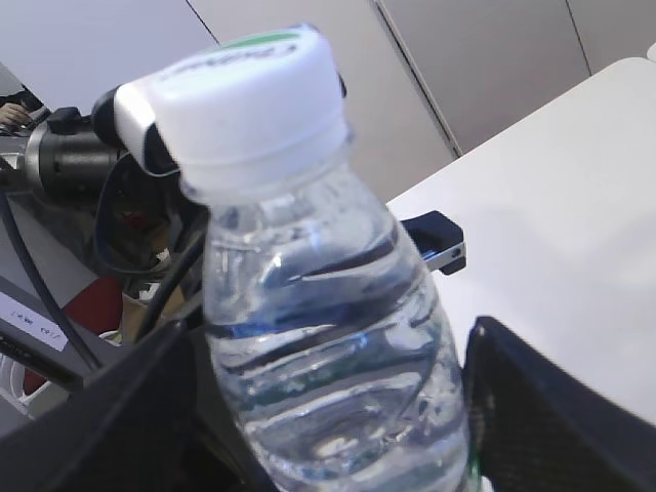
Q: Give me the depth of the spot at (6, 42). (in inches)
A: About 45.0 inches.
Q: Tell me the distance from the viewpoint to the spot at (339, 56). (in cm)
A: About 118.8 centimetres.
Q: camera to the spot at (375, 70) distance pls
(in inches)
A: About 47.5 inches.
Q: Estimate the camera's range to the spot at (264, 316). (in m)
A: About 0.113 metres.
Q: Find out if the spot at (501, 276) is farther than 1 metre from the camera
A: No.
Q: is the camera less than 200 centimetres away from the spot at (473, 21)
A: Yes.
